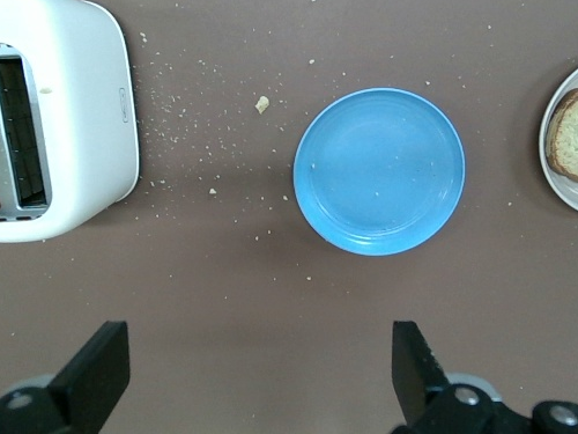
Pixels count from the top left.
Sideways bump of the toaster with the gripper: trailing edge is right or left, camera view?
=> right
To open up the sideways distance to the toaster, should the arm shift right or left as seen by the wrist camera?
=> right
